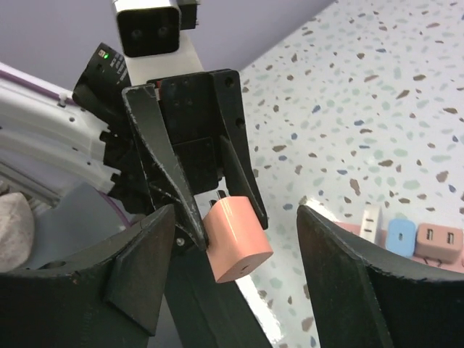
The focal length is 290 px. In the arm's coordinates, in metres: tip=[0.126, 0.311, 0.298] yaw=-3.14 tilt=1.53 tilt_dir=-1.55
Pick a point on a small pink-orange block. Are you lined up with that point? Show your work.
Small pink-orange block: pixel (239, 248)
Where the gripper would land if lowered vertically: (253, 234)
Offset right in the picture ≈ -0.008 m
Offset up in the picture ≈ -0.009 m
Picture right, in the arm's axes = (cos(yaw), sin(yaw)) = (cos(-3.14), sin(-3.14)) = (-1.000, -0.002)
Picture up, in the arm's axes = (-sin(yaw), cos(yaw)) = (0.002, -1.000)
Move = offset right × picture right + offset up × picture up = -0.008 × (-1.000, -0.002) + (-0.009) × (0.002, -1.000) = (0.008, 0.009) m
New position = tip + move = (0.126, 0.311) + (0.008, 0.009) = (0.134, 0.320) m
Length of the move = √(0.008² + 0.009²) = 0.012 m
Lined up (within 0.02 m)? 0.012 < 0.02, so yes
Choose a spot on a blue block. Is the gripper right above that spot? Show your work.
Blue block: pixel (400, 242)
Where the gripper would land if lowered vertically: (253, 234)
Offset right in the picture ≈ 0.102 m
Offset up in the picture ≈ 0.054 m (measured parallel to the ground, though from here the point appears below the landing spot)
Picture right, in the arm's axes = (cos(yaw), sin(yaw)) = (cos(-3.14), sin(-3.14)) = (-1.000, -0.002)
Picture up, in the arm's axes = (-sin(yaw), cos(yaw)) = (0.002, -1.000)
Move = offset right × picture right + offset up × picture up = 0.102 × (-1.000, -0.002) + 0.054 × (0.002, -1.000) = (-0.102, -0.054) m
New position = tip + move = (0.126, 0.311) + (-0.102, -0.054) = (0.024, 0.257) m
Length of the move = √((-0.102)² + (-0.054)²) = 0.115 m
Lined up (within 0.02 m)? 0.115 ≥ 0.02, so no
